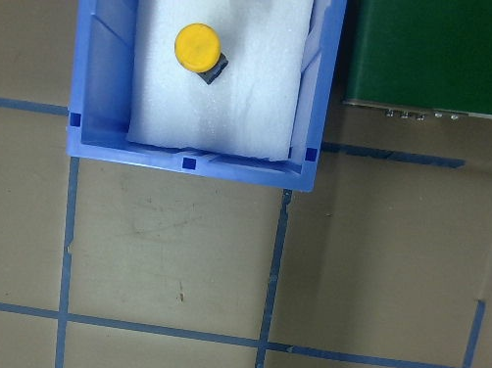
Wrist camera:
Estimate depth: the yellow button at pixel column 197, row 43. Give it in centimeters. About 37.7 centimeters.
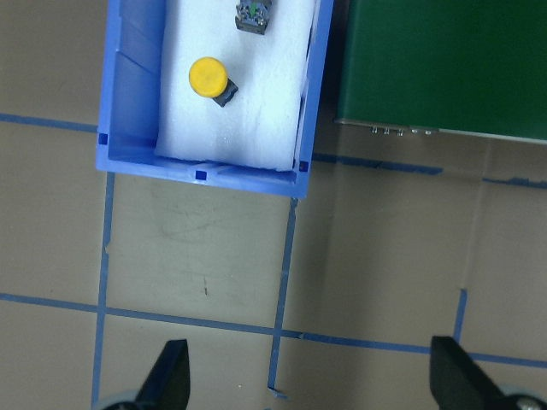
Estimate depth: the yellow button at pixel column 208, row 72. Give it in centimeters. About 39.2 centimeters.
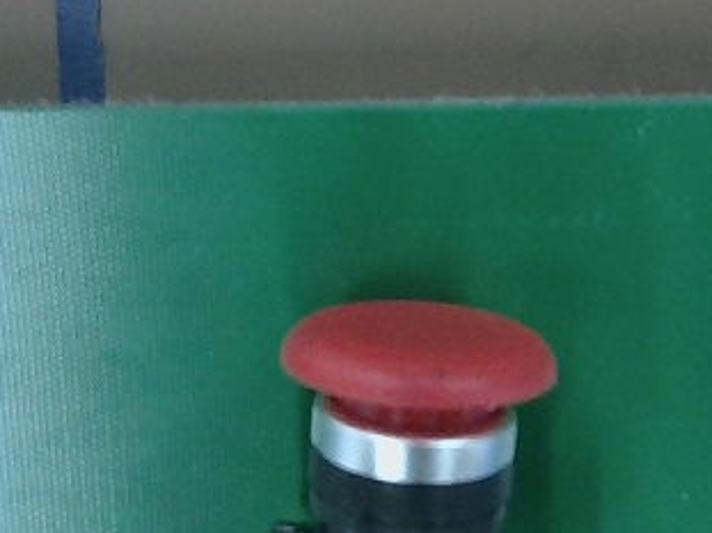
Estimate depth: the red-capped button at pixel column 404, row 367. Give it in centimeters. About 14.9 centimeters.
